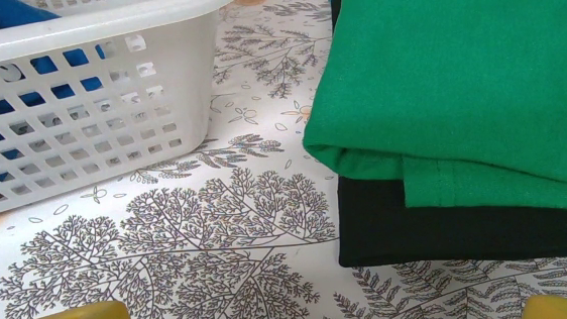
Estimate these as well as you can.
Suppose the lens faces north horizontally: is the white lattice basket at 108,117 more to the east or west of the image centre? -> west
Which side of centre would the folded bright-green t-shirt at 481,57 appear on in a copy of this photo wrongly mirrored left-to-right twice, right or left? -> right
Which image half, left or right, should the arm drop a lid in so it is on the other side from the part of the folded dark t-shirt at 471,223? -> left
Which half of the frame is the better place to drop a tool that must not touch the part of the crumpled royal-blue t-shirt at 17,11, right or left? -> right
